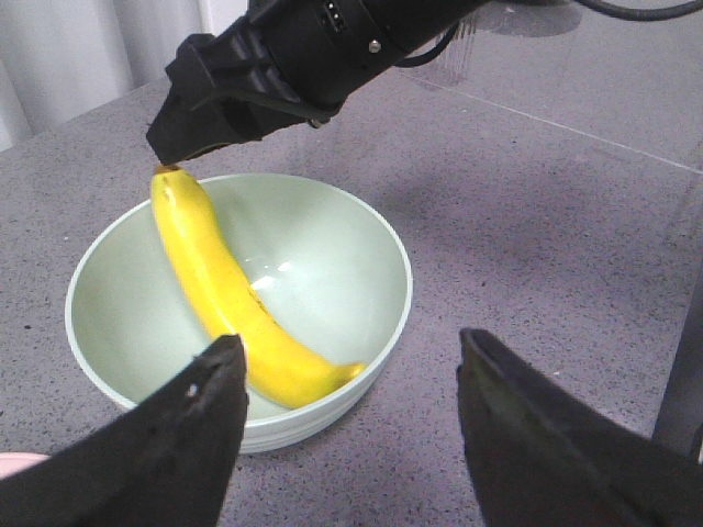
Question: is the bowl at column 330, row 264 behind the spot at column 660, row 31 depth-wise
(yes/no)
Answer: no

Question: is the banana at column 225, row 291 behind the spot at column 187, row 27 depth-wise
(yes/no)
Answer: no

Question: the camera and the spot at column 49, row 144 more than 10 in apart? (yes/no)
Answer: yes

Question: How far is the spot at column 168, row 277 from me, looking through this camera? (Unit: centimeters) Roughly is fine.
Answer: 38

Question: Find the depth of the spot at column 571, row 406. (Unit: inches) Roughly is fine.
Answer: 3

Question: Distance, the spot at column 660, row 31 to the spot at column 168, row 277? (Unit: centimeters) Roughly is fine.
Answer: 86

